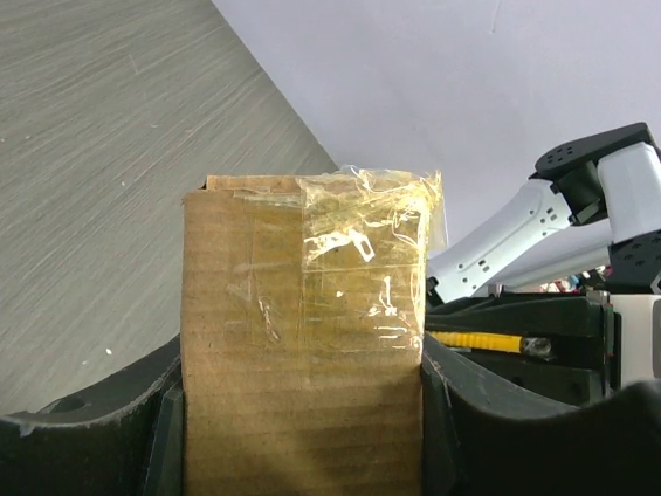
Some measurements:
From this vantage point, how far off is pixel (x=383, y=8) in m? Return JSON. Answer: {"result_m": 0.680}
depth check: pixel (x=404, y=290) beyond pixel (x=514, y=98)? Return JSON. Answer: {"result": false}
Quick one: pixel (x=180, y=60) nearer the lens than pixel (x=287, y=164)? Return JSON. Answer: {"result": true}
How far does pixel (x=576, y=62) lie from the point of view of this shot in m? Return JSON. Answer: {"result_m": 0.659}
Estimate how far pixel (x=383, y=8) lies from pixel (x=514, y=98) in the physical scene. Report lengths in m. Return JSON. Answer: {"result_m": 0.239}
